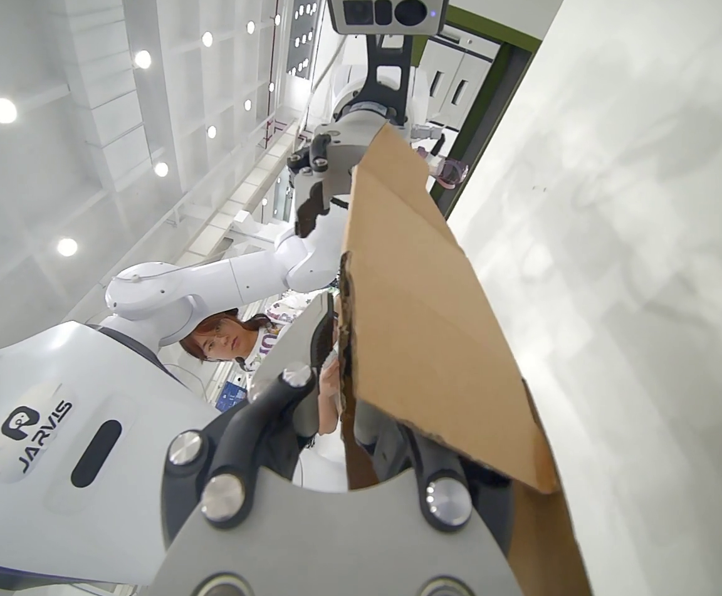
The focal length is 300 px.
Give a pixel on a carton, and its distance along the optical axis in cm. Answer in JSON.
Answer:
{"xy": [420, 325], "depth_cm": 9.0}

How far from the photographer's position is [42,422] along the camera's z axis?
0.871 ft

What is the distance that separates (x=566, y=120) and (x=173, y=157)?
5526mm

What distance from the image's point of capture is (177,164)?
175.23 inches

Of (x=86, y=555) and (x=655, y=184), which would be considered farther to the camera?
(x=86, y=555)

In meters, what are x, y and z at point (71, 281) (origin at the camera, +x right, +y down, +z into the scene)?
(-3.843, -0.223, 3.626)

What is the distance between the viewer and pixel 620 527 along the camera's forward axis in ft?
0.551

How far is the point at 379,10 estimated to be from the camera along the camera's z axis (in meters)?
0.155

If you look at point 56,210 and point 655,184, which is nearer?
point 655,184

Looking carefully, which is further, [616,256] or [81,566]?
[81,566]

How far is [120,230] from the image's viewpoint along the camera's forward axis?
407.0 centimetres

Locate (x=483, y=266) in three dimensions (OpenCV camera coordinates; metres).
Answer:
(0.170, -0.047, 0.413)

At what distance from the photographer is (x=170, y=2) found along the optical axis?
10.879 feet

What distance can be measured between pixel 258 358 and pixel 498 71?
112.1cm

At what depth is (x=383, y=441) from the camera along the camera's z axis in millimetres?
83

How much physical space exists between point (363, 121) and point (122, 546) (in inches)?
18.78

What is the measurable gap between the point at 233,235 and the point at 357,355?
5.971 metres

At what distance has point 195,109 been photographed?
4414mm
